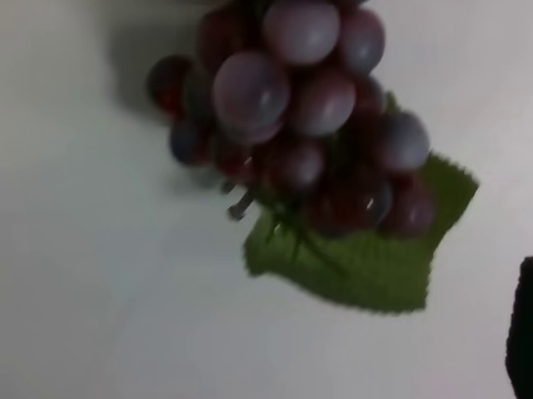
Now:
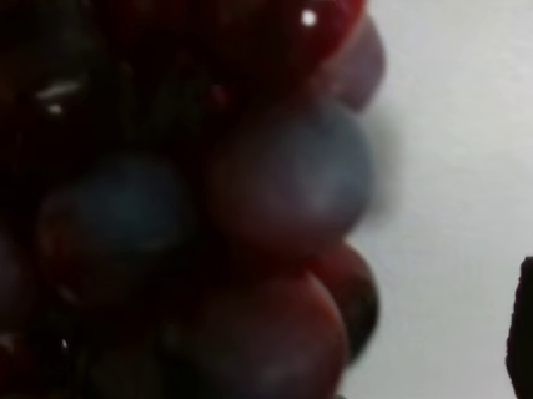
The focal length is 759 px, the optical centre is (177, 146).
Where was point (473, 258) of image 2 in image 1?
[435, 42]
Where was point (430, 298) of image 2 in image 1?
[412, 69]
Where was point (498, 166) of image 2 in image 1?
out of view
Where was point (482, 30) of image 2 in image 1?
out of view
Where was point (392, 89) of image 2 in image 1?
out of view
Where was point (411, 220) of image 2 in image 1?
[397, 16]
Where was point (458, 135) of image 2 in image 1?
out of view
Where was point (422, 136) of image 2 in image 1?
out of view
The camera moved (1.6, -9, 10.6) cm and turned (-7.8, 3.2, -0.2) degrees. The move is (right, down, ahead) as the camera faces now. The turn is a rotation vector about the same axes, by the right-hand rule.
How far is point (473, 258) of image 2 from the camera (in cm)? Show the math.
In image 1: (435, 42)
Lens distortion: small
With the camera's turn undone = (435, 42) rotated by (7.8, -3.2, 0.2) degrees = (396, -62)
Disparity in y = -62 - 258 = -320 px
Pixels from centre = -62 - 146 = -208 px
Depth = (focal length * move down - pixels from centre * move ahead) / disparity = (759 * (-9) - (-208) * 10.6) / (-320) = (-6831 - (-2204.8)) / (-320) = -4626.2 / (-320) = 14.5 cm
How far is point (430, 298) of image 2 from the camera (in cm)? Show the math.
In image 1: (412, 69)
Lens distortion: small
With the camera's turn undone = (412, 69) rotated by (7.8, -3.2, 0.2) degrees = (372, -35)
Disparity in y = -35 - 298 = -333 px
Pixels from centre = -35 - 146 = -181 px
Depth = (focal length * move down - pixels from centre * move ahead) / disparity = (759 * (-9) - (-181) * 10.6) / (-333) = (-6831 - (-1918.6)) / (-333) = -4912.4 / (-333) = 14.8 cm
